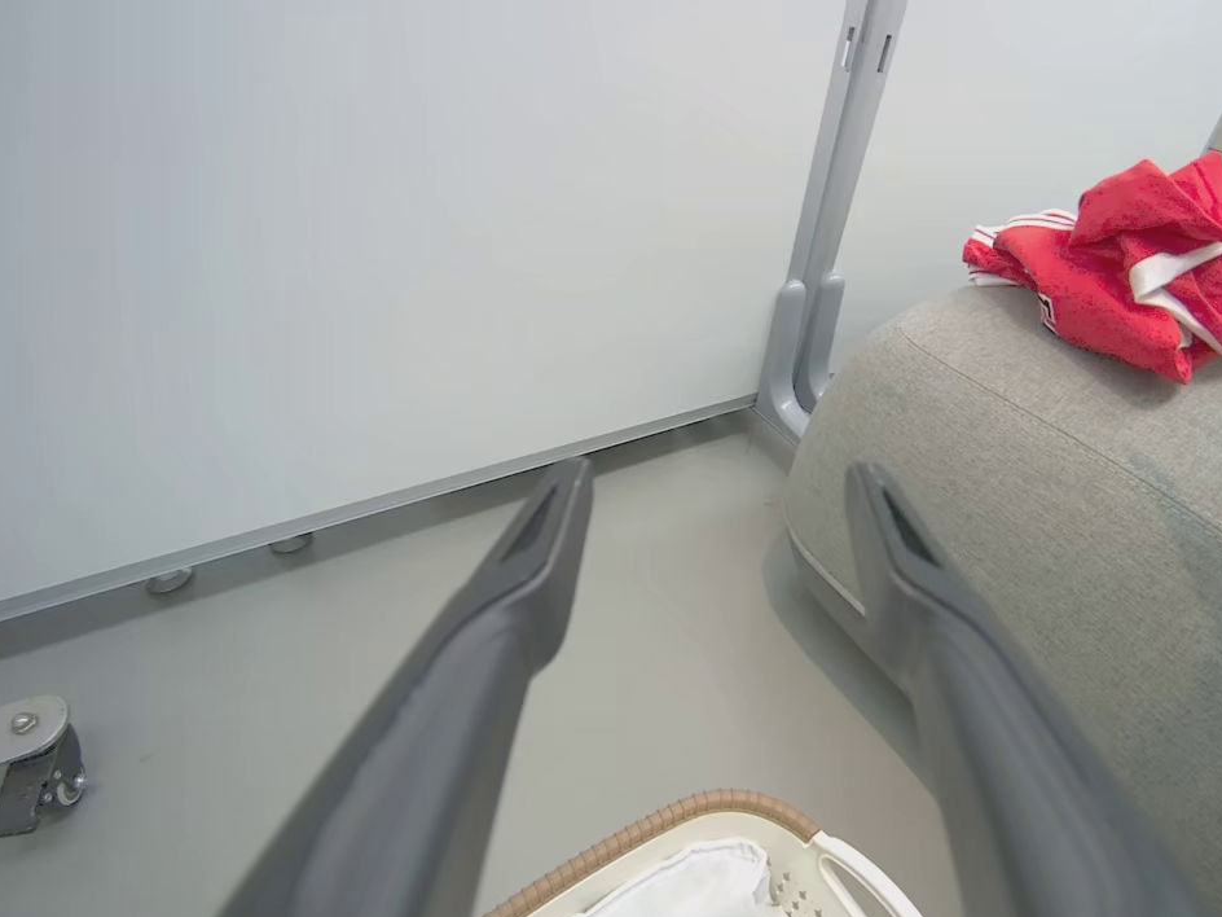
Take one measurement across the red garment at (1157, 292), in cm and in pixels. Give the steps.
Real size ≈ 13.8 cm
Edges: (1127, 171), (1179, 382)
Size in pixels = √((1179 - 1127)² + (382 - 171)²) = 217 px
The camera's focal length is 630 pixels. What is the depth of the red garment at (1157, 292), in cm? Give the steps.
Depth = focal length · real size / size in pixels = 630 · 13.8 / 217 = 40.1 cm
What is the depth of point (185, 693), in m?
0.491
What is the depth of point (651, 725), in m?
0.534
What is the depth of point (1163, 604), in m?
0.338
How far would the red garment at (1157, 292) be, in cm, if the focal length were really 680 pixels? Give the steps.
Depth = focal length · real size / size in pixels = 680 · 13.8 / 217 = 43.2 cm
